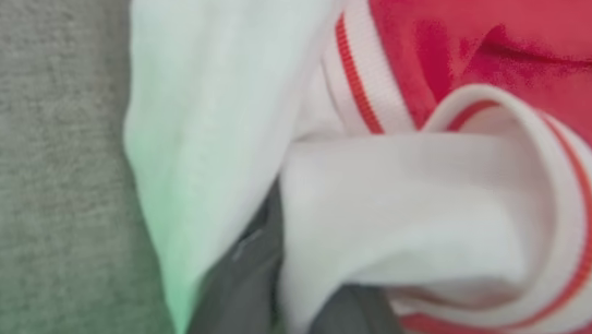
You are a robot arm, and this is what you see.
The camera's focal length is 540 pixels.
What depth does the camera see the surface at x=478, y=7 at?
5.3in
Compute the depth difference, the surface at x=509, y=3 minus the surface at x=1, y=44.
2.1in
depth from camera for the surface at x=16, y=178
3.5in
